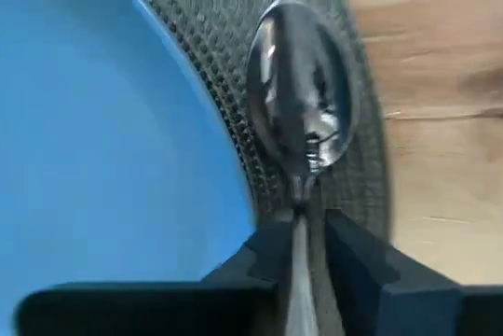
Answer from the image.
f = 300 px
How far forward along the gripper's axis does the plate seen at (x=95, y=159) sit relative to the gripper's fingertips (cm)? 2.7 centimetres
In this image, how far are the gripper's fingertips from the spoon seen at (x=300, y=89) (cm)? 4.8 centimetres
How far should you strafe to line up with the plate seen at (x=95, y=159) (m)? left 0.091 metres
